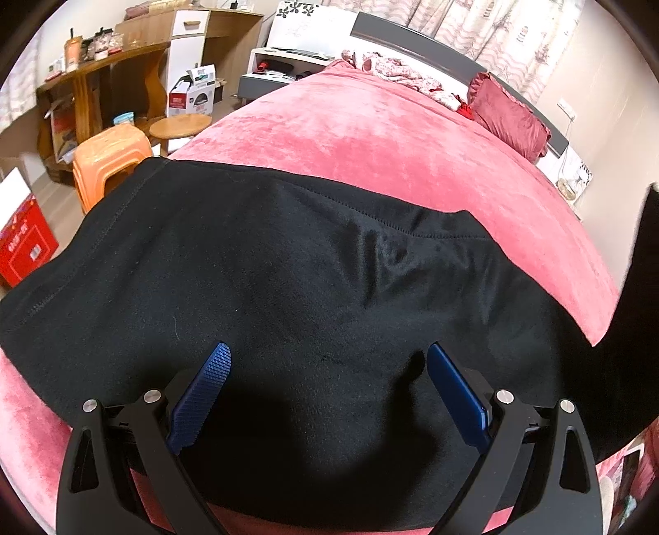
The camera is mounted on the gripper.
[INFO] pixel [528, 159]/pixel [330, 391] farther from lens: pixel [528, 159]
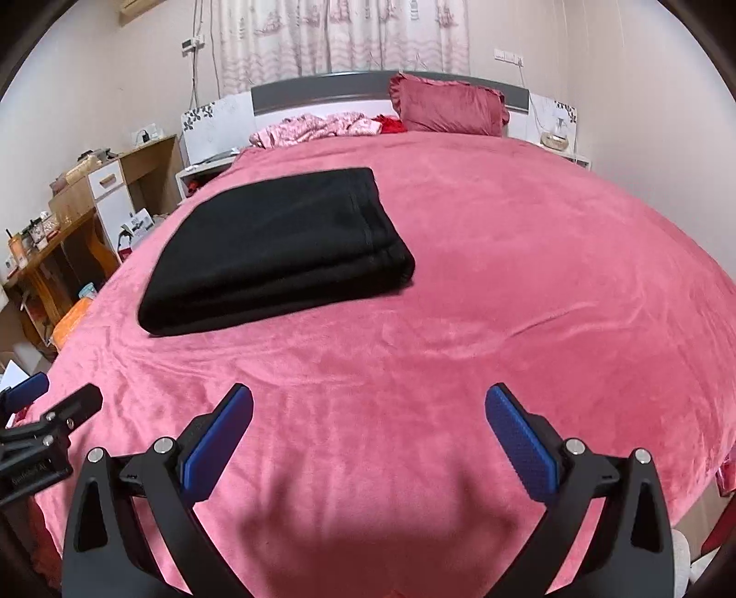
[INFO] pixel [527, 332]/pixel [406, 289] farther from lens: pixel [406, 289]
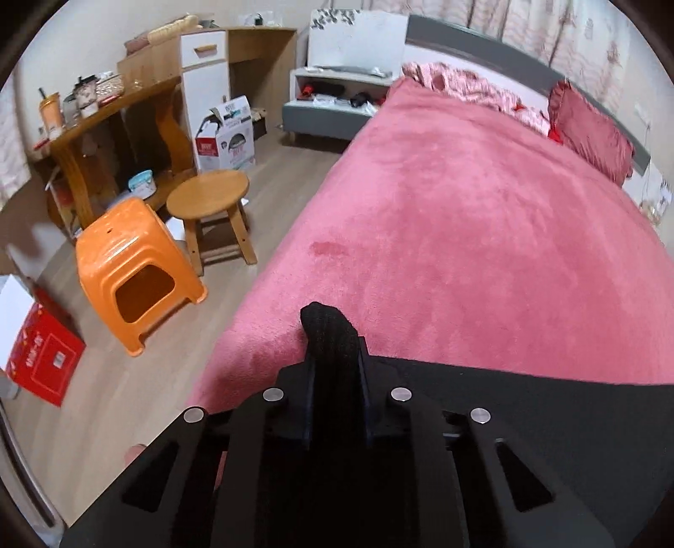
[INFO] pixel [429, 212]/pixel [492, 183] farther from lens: pixel [492, 183]
